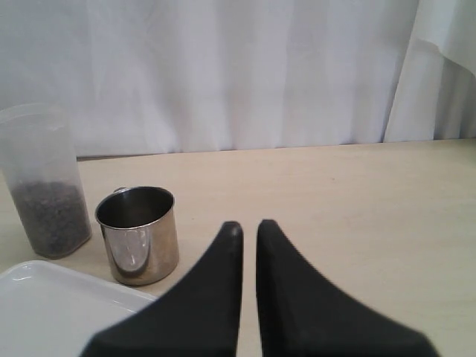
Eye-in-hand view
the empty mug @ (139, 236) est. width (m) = 0.077
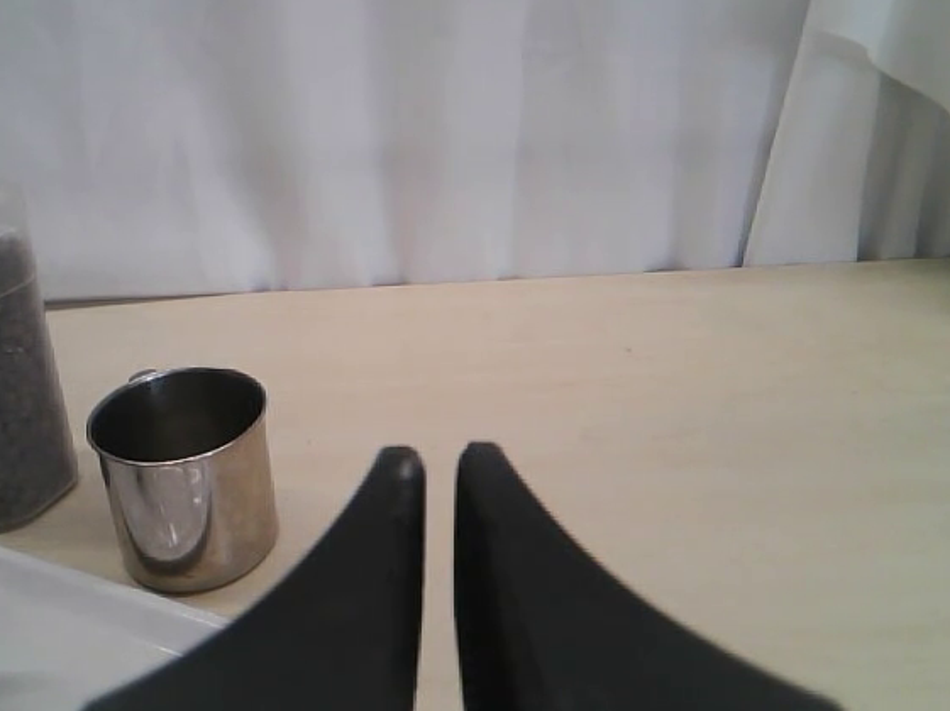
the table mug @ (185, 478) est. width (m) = 0.076
